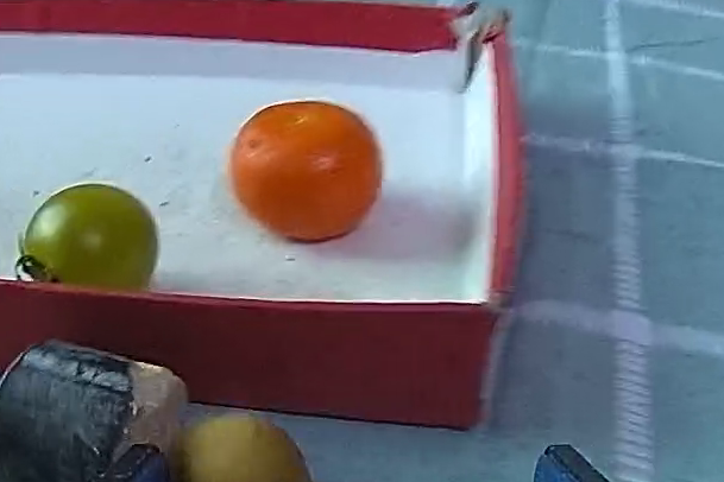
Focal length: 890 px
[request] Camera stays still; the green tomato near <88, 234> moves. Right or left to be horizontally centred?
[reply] Right.
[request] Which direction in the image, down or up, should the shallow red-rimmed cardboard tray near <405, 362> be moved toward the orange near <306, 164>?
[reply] Up.
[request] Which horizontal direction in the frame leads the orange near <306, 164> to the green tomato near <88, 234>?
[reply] Left.
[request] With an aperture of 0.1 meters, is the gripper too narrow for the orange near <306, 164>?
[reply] No.
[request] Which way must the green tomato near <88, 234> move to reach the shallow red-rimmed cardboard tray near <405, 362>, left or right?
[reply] Right.
